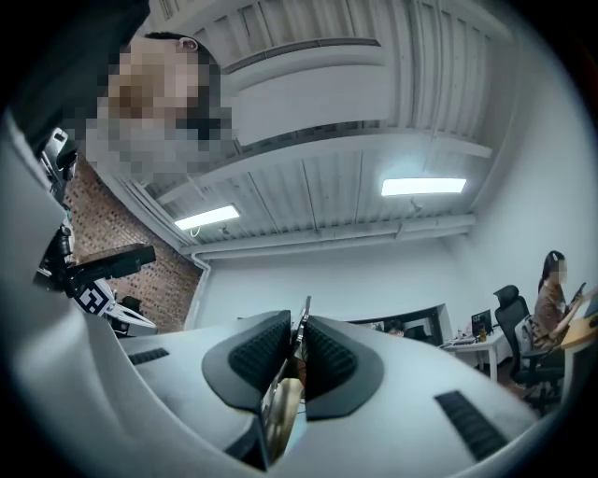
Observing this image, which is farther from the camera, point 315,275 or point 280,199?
point 315,275

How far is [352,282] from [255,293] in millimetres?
1689

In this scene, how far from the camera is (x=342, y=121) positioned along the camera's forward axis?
95.9 centimetres

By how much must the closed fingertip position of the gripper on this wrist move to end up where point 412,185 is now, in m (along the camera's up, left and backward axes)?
(0.557, -1.114, -1.001)

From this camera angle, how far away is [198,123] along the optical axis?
2.997ft

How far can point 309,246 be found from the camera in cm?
213.1

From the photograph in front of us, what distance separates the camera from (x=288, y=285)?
2.345 m

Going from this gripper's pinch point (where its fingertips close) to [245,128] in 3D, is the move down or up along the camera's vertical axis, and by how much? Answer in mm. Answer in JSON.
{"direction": "up", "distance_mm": 1003}

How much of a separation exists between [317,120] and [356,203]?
136.2 centimetres

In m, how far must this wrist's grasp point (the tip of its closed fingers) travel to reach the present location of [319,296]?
2.231

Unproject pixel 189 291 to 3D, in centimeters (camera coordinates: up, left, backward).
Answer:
(-117.0, 233.5, -242.7)

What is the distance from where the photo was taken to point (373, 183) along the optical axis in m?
1.733

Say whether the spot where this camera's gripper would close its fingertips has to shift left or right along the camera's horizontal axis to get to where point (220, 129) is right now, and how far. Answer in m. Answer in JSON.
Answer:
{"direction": "left", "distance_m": 0.725}

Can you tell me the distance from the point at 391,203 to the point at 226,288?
336.7 centimetres

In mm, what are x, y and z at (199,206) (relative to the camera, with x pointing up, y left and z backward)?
(500, 1652, -2021)

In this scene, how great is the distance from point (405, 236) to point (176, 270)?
4113mm

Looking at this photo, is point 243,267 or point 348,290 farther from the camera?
point 243,267

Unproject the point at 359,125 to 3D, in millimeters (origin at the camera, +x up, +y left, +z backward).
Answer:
(1161, -626, -1171)

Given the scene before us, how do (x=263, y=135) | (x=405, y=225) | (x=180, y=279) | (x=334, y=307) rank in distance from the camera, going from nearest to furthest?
(x=263, y=135), (x=405, y=225), (x=334, y=307), (x=180, y=279)

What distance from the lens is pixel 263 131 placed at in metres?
1.038

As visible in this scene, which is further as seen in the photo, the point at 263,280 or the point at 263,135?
the point at 263,280

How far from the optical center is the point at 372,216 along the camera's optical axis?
222.2 cm

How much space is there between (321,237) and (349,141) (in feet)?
3.945

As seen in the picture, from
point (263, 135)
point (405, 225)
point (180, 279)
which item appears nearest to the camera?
point (263, 135)

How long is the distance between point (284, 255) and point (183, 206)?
205.0 cm

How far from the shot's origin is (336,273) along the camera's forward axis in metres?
2.273

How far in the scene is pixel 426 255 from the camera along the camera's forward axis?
6.549ft
